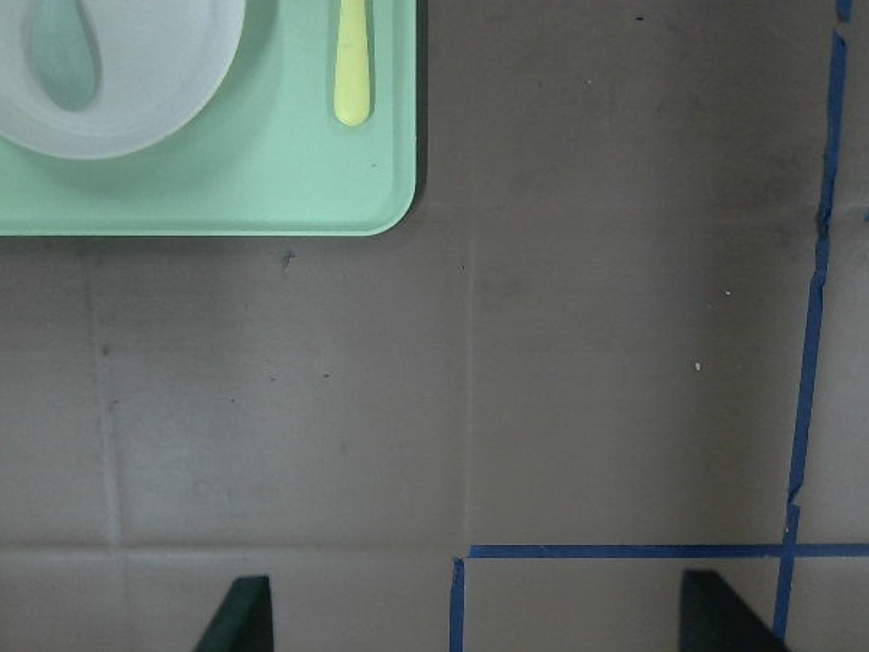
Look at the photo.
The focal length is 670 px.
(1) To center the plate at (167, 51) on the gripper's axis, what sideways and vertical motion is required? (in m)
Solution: Left 0.17 metres, up 0.21 metres
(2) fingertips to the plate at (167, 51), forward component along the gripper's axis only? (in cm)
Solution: 28 centimetres
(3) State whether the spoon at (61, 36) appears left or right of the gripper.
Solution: Left
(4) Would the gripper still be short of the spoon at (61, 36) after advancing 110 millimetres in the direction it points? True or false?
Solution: True
